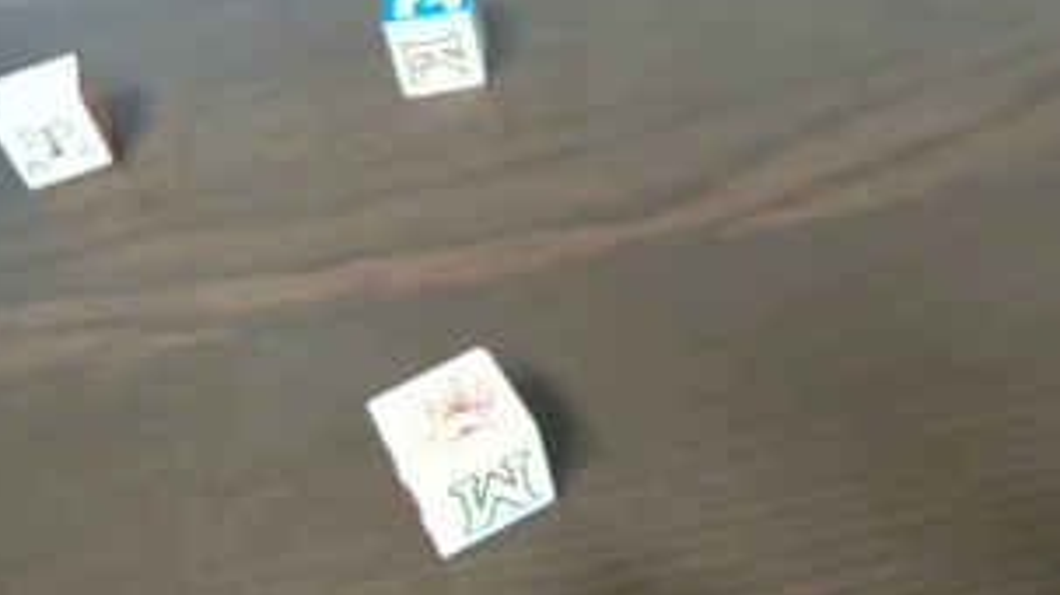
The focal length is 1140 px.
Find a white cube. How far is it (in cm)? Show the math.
Position in the image: (435, 33)
Edge pixels: (387, 37), (477, 24)
Apparent size = √((477 - 387)² + (37 - 24)²) = 91 px
Real size ≈ 3.0 cm
Depth = focal length · real size / apparent size = 1140 · 3.0 / 91 = 37.6 cm
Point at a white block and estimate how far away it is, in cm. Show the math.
Position in the image: (47, 124)
Edge pixels: (28, 68), (65, 181)
Apparent size = √((65 - 28)² + (181 - 68)²) = 119 px
Real size ≈ 3.9 cm
Depth = focal length · real size / apparent size = 1140 · 3.9 / 119 = 37.4 cm
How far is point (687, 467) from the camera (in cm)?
26.9
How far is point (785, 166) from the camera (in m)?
0.335
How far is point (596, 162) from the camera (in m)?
0.350
